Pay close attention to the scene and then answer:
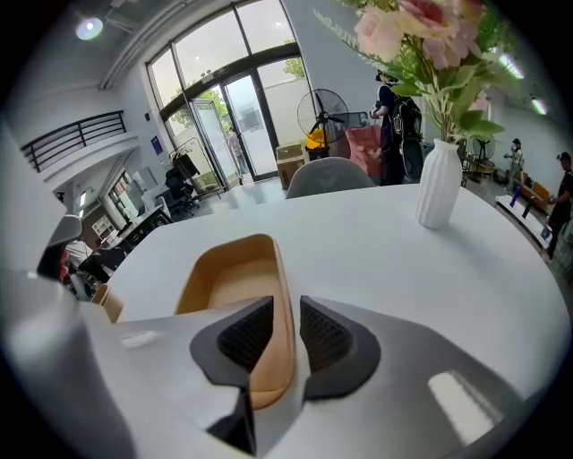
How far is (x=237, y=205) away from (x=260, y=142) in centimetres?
154.5

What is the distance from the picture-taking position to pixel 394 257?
0.147m

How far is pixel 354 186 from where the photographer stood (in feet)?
1.485

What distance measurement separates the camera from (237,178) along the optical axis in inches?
128.41

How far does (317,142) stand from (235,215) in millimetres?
1995

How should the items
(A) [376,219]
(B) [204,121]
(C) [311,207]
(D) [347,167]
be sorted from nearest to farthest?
(A) [376,219] → (C) [311,207] → (D) [347,167] → (B) [204,121]

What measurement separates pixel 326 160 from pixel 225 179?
3440mm

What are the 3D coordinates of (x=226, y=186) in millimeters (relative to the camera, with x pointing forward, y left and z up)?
(3340, 1574, 1129)

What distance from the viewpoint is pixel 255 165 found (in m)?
3.017

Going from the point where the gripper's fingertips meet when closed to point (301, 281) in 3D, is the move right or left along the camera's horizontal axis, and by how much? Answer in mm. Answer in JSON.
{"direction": "right", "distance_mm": 26}

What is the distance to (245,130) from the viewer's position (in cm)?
250.3

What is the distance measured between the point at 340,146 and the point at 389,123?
1.008 m

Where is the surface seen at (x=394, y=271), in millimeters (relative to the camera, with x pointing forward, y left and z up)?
(135, -131, -51)

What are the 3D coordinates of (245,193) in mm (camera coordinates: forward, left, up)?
(2843, 887, 794)

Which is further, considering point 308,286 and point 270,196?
point 270,196

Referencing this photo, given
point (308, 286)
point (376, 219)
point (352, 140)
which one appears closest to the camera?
point (308, 286)

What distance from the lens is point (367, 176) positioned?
0.427 m

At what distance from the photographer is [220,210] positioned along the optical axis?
2.494m

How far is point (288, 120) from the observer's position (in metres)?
2.343

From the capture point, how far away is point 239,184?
3357 millimetres

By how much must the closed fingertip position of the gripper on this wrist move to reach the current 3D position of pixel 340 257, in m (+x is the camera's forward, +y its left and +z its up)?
(0.069, -0.081, 0.014)

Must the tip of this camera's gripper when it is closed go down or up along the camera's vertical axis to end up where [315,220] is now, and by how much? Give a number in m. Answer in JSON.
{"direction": "up", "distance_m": 0.071}

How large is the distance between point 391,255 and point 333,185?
1.289 ft

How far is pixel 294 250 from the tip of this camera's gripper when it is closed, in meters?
0.106

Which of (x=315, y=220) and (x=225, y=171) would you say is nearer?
(x=315, y=220)

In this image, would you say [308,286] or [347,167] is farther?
[347,167]

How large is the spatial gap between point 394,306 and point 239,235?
0.279m
